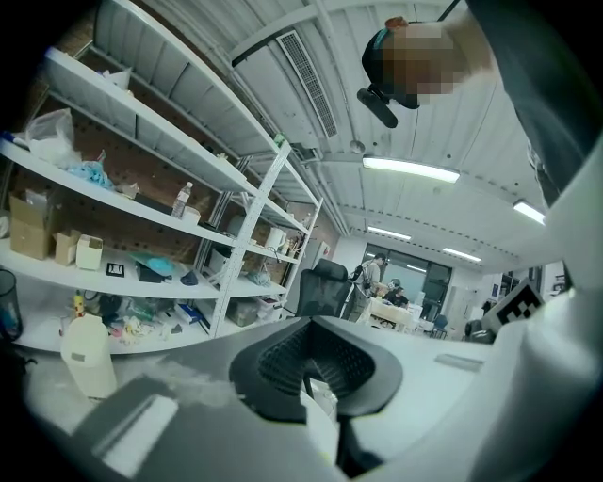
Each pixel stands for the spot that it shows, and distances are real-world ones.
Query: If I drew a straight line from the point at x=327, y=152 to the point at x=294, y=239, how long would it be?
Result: ~5.4 feet.
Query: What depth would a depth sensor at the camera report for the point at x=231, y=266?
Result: ~3.2 feet.
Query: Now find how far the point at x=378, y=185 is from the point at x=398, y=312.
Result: ~7.5 feet.
